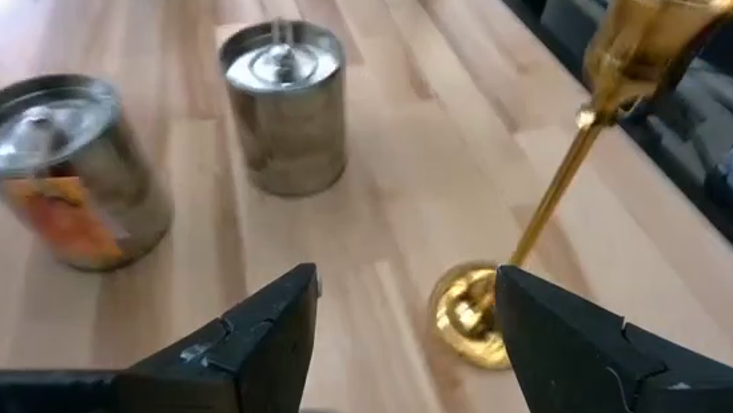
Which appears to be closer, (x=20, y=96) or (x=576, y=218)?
(x=20, y=96)

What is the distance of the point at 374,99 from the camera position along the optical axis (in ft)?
1.260

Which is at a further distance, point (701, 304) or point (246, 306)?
point (701, 304)

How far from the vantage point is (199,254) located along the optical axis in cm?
27.8

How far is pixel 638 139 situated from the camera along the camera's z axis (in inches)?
14.10

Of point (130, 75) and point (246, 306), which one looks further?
point (130, 75)

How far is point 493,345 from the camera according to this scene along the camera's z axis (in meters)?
0.231

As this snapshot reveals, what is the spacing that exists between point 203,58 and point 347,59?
0.138 m

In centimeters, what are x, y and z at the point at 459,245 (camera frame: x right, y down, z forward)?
(6.3, 2.6, 29.1)

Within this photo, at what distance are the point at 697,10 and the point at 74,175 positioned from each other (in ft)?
0.826

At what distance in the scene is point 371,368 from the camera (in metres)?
0.235

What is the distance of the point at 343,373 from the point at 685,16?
208 millimetres

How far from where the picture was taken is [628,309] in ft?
0.869

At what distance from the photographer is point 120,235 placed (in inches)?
9.92

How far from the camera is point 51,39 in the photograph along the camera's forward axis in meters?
0.430

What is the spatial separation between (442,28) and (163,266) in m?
0.361

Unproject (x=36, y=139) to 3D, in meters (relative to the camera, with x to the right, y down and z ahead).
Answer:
(-0.163, -0.033, 0.213)

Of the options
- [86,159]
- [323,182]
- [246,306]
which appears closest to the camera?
[246,306]

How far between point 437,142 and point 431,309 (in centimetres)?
15.1

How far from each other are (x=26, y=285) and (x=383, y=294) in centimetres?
21.7

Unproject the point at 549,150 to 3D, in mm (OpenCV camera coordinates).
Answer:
(150, -46, 354)

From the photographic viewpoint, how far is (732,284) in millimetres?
279

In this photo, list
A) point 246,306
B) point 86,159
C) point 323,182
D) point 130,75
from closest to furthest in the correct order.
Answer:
point 246,306, point 86,159, point 323,182, point 130,75
